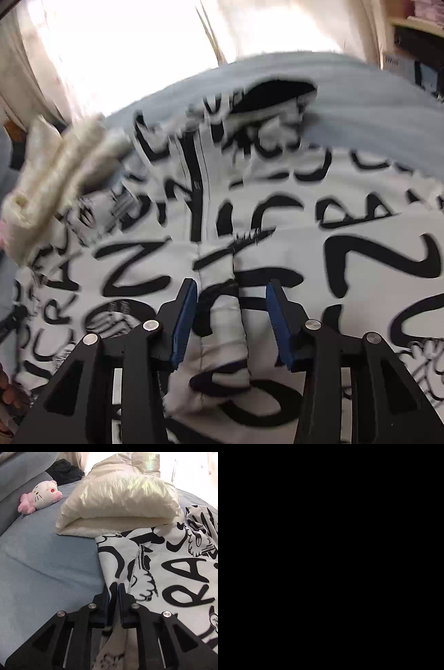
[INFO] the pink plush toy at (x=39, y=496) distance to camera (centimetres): 34.5
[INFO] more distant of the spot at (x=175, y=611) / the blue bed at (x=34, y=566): blue bed at (x=34, y=566)
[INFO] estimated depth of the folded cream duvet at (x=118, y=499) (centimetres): 15.4
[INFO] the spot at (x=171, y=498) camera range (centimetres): 13.0
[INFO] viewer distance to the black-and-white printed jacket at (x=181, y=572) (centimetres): 15.1
